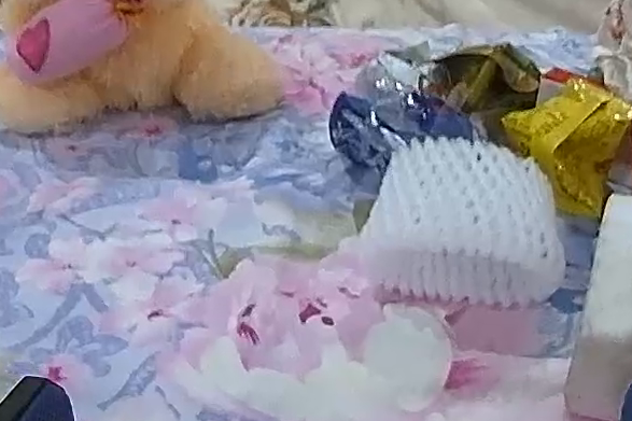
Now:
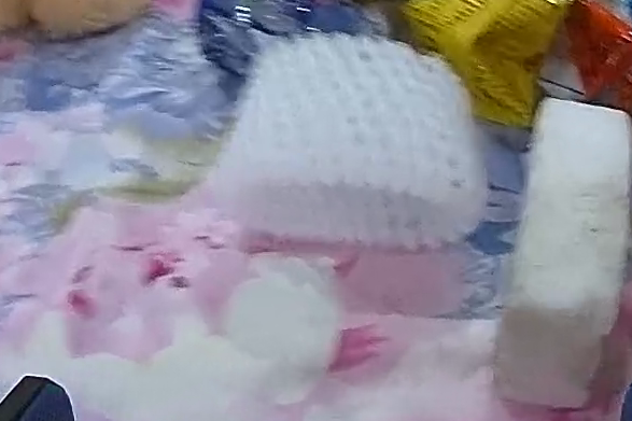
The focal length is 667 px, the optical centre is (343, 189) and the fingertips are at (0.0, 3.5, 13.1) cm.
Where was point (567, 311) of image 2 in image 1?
[620, 341]
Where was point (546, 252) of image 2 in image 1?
[607, 301]
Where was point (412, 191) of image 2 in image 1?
[510, 259]
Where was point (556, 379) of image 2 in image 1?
[608, 398]
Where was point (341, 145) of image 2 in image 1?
[461, 223]
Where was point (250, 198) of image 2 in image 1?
[384, 261]
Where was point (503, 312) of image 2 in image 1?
[573, 352]
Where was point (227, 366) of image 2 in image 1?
[365, 383]
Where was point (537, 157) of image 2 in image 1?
[603, 238]
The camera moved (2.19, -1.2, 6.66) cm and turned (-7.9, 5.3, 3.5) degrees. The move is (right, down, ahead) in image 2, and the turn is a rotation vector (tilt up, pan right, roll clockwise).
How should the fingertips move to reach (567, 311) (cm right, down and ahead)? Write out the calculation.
In image 1: (620, 341)
Lens distortion: too large to triangulate
Depth by eye ≈ 14.3 cm
Right of the camera ≈ 5.1 cm
Down from the camera ≈ 2.8 cm
From the fingertips = (right, down, depth) - fingertips = (5.1, 2.8, 14.3) - (0.0, 3.5, 13.1) = (5.1, -0.7, 1.2) cm
Between the fingers? no
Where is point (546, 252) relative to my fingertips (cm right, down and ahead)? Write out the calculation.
In image 1: (607, 301)
Lens distortion: too large to triangulate
Depth by eye ≈ 15.1 cm
Right of the camera ≈ 4.8 cm
Down from the camera ≈ 1.5 cm
From the fingertips = (right, down, depth) - fingertips = (4.8, 1.5, 15.1) - (0.0, 3.5, 13.1) = (4.8, -2.0, 2.0) cm
Between the fingers? no
